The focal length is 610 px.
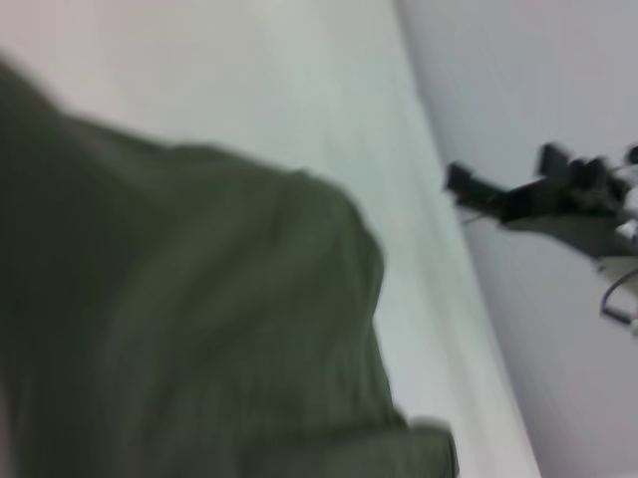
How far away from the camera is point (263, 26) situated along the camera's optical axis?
0.483 metres

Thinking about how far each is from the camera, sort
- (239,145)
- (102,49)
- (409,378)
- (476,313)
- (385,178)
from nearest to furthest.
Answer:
(102,49) → (239,145) → (409,378) → (385,178) → (476,313)

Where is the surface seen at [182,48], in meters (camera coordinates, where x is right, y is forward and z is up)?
(-0.077, 0.363, 0.116)

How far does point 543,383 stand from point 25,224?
80.2 cm

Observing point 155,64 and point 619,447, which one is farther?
point 619,447

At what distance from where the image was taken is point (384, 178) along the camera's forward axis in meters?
0.639

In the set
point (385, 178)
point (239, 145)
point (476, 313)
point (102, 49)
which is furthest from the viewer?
point (476, 313)

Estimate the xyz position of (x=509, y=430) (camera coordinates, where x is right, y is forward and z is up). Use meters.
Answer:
(0.242, 0.750, -0.230)

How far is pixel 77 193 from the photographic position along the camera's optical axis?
0.205 metres

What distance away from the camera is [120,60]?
0.306m

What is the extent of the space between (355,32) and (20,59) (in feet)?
1.781

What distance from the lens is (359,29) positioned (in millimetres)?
750

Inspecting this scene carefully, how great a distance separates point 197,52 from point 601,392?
0.714 metres

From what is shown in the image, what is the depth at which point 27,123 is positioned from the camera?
20.4 cm

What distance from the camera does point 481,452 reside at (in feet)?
2.032

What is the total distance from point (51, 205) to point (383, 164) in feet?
1.591

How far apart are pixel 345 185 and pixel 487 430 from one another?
0.331 m

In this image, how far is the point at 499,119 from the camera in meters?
0.895

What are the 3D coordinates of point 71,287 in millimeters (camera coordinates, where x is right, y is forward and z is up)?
(-78, 199, -14)

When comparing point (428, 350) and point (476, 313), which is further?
point (476, 313)

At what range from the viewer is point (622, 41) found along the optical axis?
82.3 cm

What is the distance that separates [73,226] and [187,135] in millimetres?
146

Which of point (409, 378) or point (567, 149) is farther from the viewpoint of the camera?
point (567, 149)
